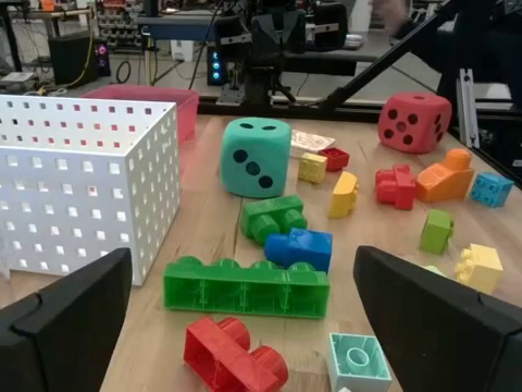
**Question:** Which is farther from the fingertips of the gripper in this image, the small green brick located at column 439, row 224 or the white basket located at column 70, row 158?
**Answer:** The small green brick.

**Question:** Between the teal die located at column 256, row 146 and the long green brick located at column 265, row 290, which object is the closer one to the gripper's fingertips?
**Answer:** The long green brick.

